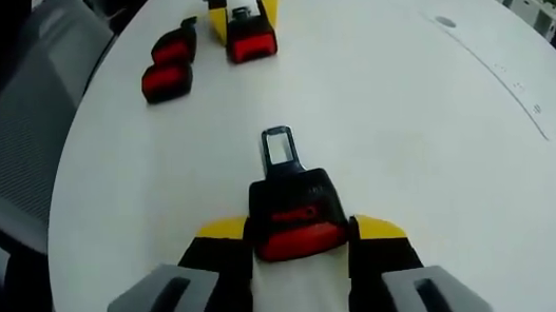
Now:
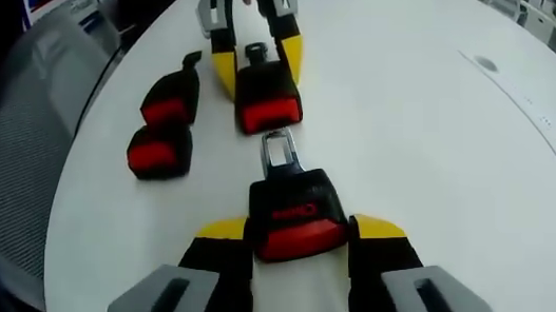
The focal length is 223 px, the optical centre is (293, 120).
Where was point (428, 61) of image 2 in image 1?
[389, 17]
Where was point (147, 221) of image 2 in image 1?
[154, 131]
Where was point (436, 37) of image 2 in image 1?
[401, 1]
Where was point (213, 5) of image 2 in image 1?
out of view
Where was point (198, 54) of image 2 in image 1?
[194, 18]
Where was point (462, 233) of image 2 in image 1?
[410, 128]
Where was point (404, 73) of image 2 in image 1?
[365, 24]
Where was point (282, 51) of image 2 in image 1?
[261, 6]
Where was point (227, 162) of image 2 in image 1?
[220, 83]
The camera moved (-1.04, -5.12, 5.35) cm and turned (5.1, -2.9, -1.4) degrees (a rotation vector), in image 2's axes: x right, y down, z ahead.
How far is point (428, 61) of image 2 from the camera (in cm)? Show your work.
In image 1: (389, 17)
Lens distortion: too large to triangulate
Estimated depth: about 24.4 cm
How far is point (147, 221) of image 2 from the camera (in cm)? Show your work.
In image 1: (154, 131)
Lens distortion: too large to triangulate
Estimated depth: about 12.3 cm
